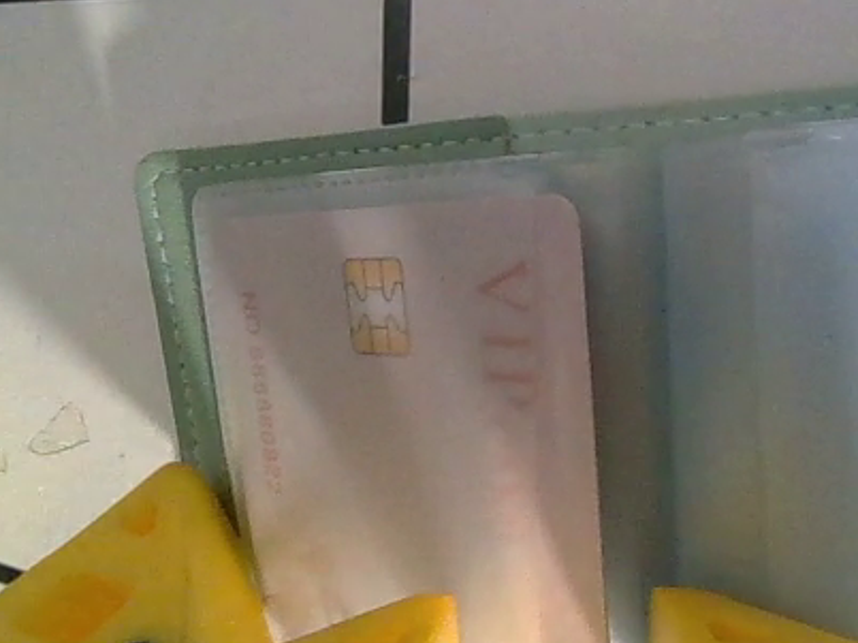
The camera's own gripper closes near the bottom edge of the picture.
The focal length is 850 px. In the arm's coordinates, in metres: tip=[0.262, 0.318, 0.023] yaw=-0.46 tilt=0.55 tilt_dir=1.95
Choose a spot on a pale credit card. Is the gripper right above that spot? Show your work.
Pale credit card: at (417, 424)
Going straight down, the gripper lands at: (565, 621)
Offset right in the picture ≈ -0.017 m
Offset up in the picture ≈ 0.023 m
Picture right, in the arm's axes = (cos(yaw), sin(yaw)) = (cos(-0.46), sin(-0.46)) = (0.896, -0.444)
Picture up, in the arm's axes = (-sin(yaw), cos(yaw)) = (0.444, 0.896)
Move = offset right × picture right + offset up × picture up = -0.017 × (0.896, -0.444) + 0.023 × (0.444, 0.896) = (-0.005, 0.028) m
Target = tip + move = (0.262, 0.318) + (-0.005, 0.028) = (0.257, 0.346) m
Length of the move = √((-0.005)² + 0.028²) = 0.028 m
Lined up (within 0.02 m)? 0.028 ≥ 0.02, so no
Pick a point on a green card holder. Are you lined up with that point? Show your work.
Green card holder: at (171, 315)
Going straight down, the gripper lands at: (565, 621)
Offset right in the picture ≈ -0.065 m
Offset up in the picture ≈ 0.034 m
Picture right, in the arm's axes = (cos(yaw), sin(yaw)) = (cos(-0.46), sin(-0.46)) = (0.896, -0.444)
Picture up, in the arm's axes = (-sin(yaw), cos(yaw)) = (0.444, 0.896)
Move = offset right × picture right + offset up × picture up = -0.065 × (0.896, -0.444) + 0.034 × (0.444, 0.896) = (-0.043, 0.059) m
Target = tip + move = (0.262, 0.318) + (-0.043, 0.059) = (0.219, 0.377) m
Length of the move = √((-0.043)² + 0.059²) = 0.073 m
Lined up (within 0.02 m)? 0.073 ≥ 0.02, so no
